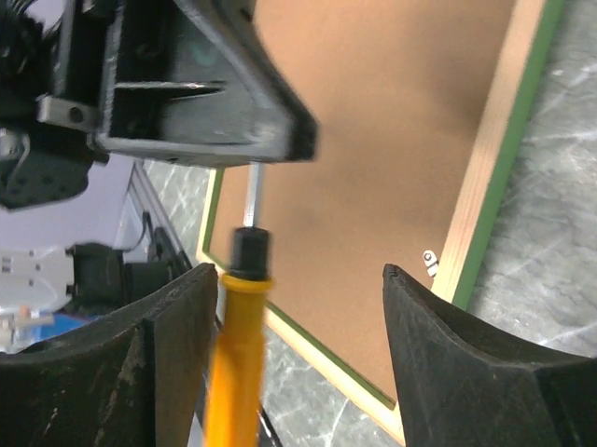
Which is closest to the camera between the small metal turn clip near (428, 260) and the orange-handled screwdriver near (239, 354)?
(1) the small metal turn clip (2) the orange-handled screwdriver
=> 2
